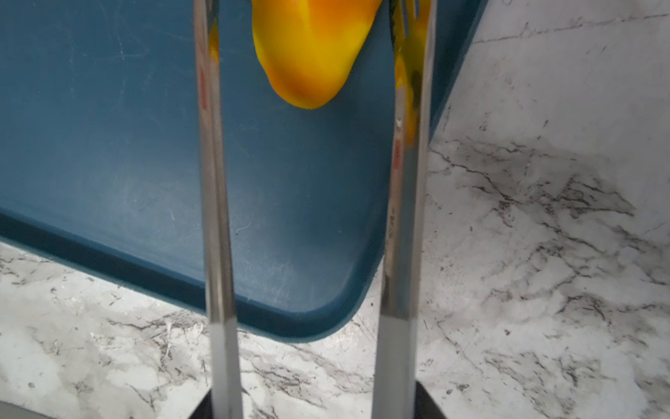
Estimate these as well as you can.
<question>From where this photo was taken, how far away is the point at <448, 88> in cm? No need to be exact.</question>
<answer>15 centimetres.</answer>
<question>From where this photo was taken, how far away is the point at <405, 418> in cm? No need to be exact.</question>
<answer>8 centimetres.</answer>
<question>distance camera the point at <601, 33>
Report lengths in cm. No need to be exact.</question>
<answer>17 centimetres.</answer>
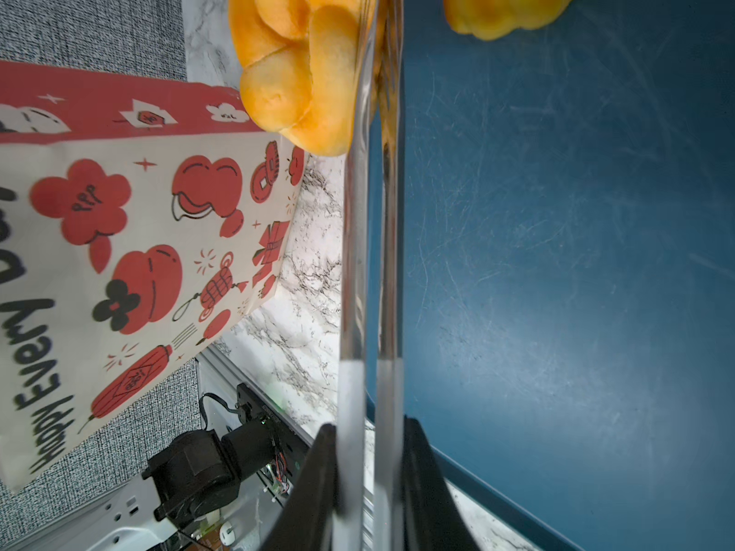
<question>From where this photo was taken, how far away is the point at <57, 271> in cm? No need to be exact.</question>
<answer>15 centimetres.</answer>
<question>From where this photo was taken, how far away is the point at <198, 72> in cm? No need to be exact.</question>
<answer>47 centimetres.</answer>
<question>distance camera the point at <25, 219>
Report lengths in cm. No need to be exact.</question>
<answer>13 centimetres.</answer>
